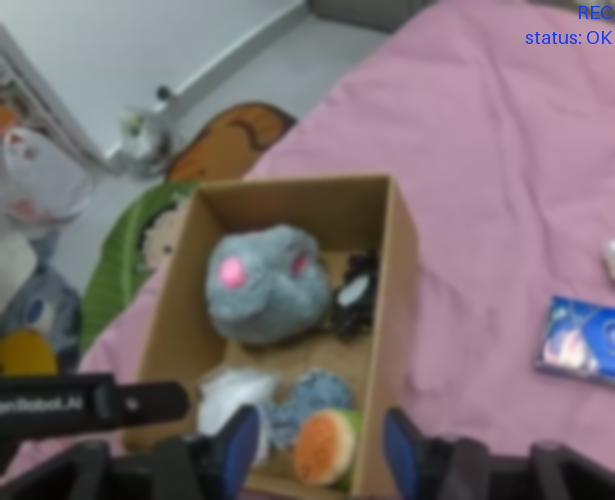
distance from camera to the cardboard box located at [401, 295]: 28 centimeters
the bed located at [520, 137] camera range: 38 centimeters
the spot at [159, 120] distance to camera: 119 centimeters
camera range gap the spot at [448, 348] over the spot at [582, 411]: 6 centimeters
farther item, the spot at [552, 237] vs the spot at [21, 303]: the spot at [21, 303]
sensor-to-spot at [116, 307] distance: 101 centimeters
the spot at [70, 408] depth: 12 centimeters
